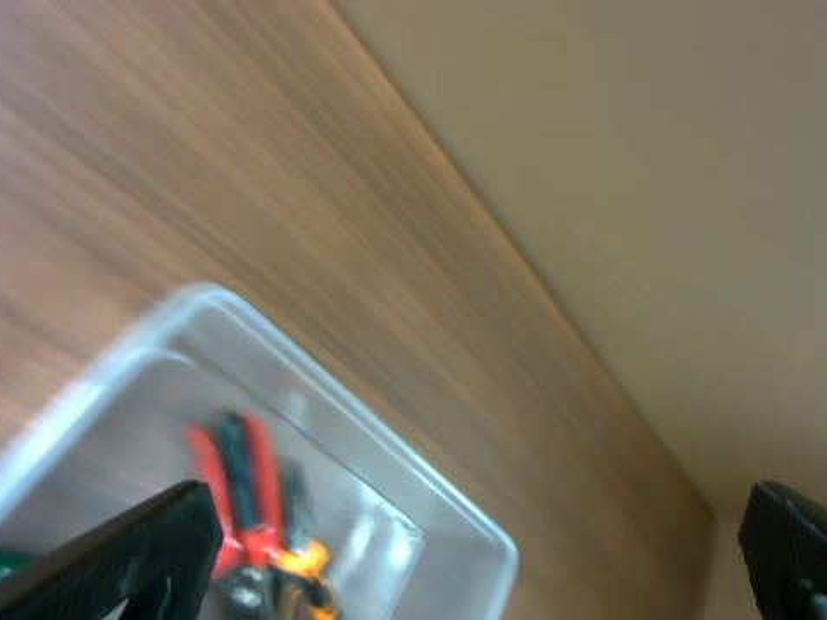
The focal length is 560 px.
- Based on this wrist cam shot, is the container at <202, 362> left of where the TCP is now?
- yes
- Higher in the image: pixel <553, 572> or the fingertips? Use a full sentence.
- The fingertips are higher in the image.
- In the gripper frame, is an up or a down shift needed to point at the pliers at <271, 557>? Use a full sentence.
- To aim directly at the pliers at <271, 557>, the end effector must shift, in its own frame, down.
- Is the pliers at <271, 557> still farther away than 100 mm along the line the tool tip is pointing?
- yes
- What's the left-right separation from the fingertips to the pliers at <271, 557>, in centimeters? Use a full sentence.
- I need to move sideways to line up with the pliers at <271, 557>, and the move is 14.2 cm to the left.
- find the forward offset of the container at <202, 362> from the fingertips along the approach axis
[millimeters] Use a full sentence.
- The along-axis distance from the fingertips to the container at <202, 362> works out to 240 mm.
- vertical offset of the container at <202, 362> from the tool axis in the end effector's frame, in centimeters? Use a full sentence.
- The up/down offset of the container at <202, 362> from the tool axis, in the end effector's frame, is 11.7 cm down.
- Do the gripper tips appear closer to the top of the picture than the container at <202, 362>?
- No.
